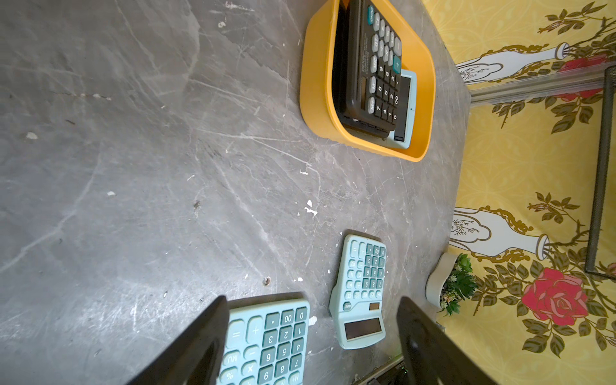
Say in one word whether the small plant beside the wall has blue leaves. Green
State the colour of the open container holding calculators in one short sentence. The container is yellow-orange.
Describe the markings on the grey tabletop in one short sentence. It has pale, marble-like veins and a few light specks.
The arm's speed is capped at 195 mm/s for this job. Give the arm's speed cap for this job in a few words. 195 mm/s
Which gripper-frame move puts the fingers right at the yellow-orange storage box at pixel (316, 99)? 0.7cm right, then 6.3cm up, then 17.4cm forward
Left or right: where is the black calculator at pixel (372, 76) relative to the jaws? Right
